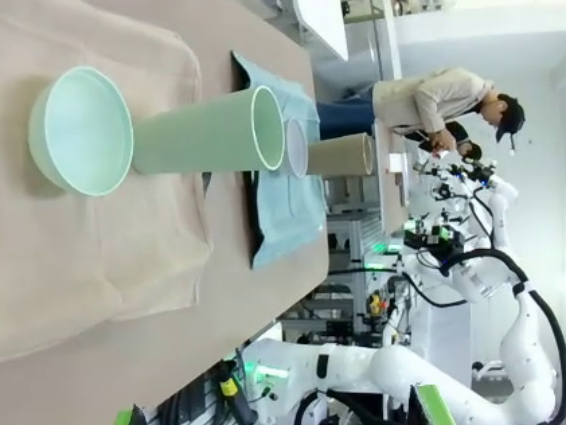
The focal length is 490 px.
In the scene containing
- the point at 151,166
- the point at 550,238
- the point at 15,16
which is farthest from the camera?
the point at 550,238

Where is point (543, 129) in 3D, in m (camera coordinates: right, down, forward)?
(2.599, -0.832, 4.345)

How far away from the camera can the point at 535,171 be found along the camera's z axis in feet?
14.434

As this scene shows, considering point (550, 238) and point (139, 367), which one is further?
point (550, 238)

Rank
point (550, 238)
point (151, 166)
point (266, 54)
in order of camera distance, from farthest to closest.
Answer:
point (550, 238), point (266, 54), point (151, 166)

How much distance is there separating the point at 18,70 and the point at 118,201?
187mm

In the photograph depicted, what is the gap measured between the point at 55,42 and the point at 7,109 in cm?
10.8

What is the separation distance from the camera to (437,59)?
14.150ft

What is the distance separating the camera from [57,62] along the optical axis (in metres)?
0.448

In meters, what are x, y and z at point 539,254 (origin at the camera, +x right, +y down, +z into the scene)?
(2.585, 0.396, 4.435)

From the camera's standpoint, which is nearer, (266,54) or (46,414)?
(46,414)

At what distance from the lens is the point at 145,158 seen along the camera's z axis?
1.751 feet

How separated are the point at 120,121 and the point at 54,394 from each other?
0.979ft

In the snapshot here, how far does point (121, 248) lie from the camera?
524 mm

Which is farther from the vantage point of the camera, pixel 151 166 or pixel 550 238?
pixel 550 238

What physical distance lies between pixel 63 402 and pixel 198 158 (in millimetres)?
310

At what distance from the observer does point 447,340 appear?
8.157 feet

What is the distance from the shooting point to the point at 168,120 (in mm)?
518

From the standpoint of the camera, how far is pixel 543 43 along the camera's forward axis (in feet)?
12.727

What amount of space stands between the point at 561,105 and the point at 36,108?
510.9 cm

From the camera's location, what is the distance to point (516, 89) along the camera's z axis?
14.400ft

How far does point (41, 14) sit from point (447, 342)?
2521 millimetres

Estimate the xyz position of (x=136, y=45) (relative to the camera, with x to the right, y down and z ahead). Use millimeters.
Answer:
(-178, -210, 564)
